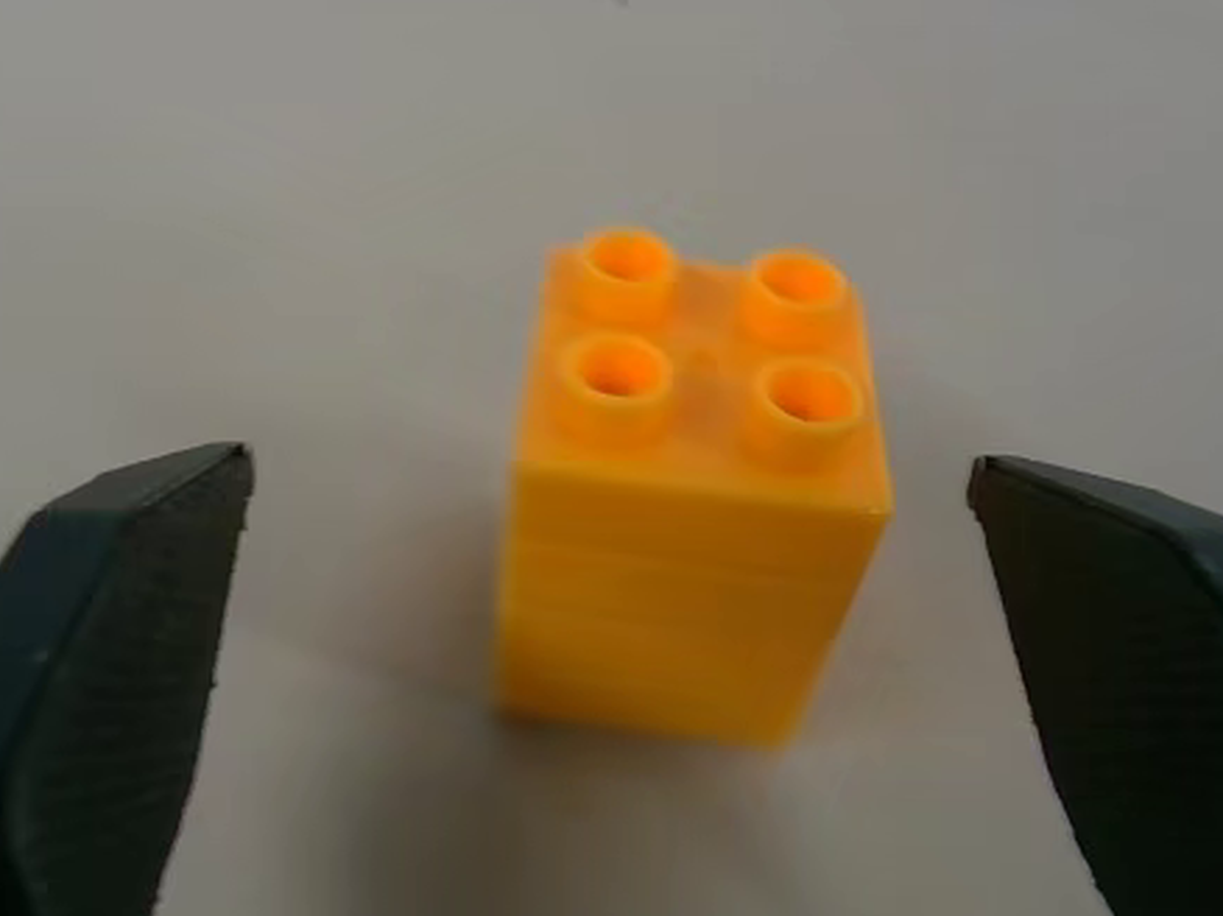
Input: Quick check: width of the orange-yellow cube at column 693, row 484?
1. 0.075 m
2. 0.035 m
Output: 2
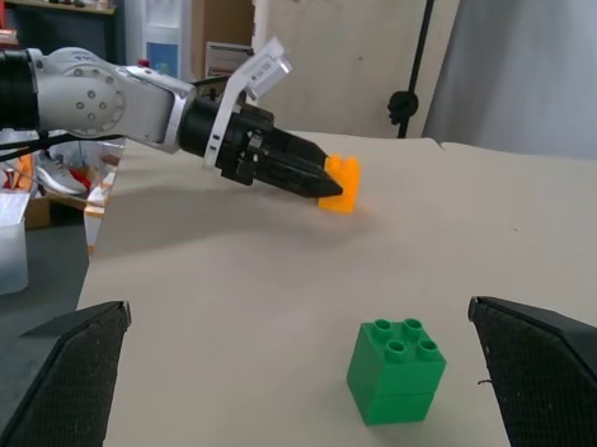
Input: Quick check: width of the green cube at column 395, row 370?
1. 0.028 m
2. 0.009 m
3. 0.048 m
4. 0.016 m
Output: 3
